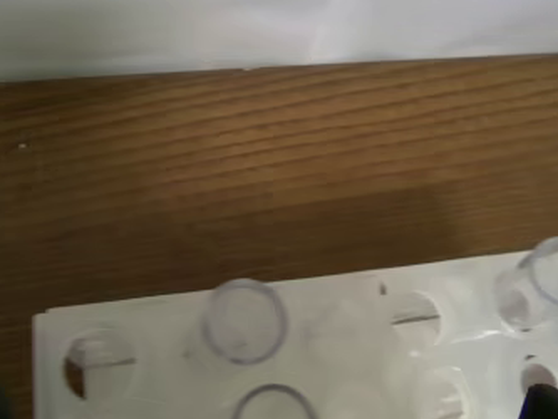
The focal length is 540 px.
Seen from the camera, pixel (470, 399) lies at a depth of 5.9 inches.
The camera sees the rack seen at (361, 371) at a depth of 5.8 inches.
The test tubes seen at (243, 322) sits 5.7 inches from the camera.
